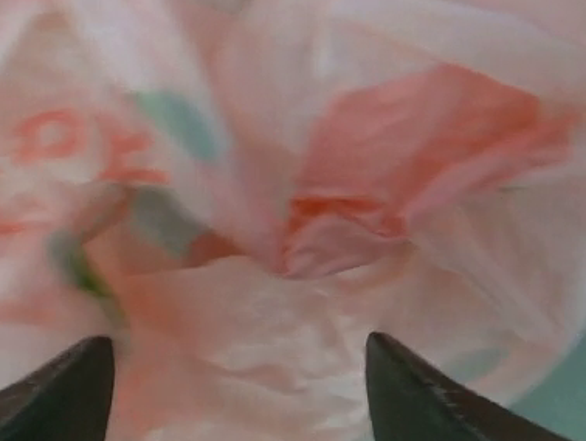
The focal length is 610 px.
i need the depth for the bag at pixel <377, 166>
=> 6.8 inches
camera to point <202, 64> distance pls
=> 6.5 inches
Could you tell me how far apart the bag at pixel <377, 166> and point <155, 100> really are?
=> 2.5 inches
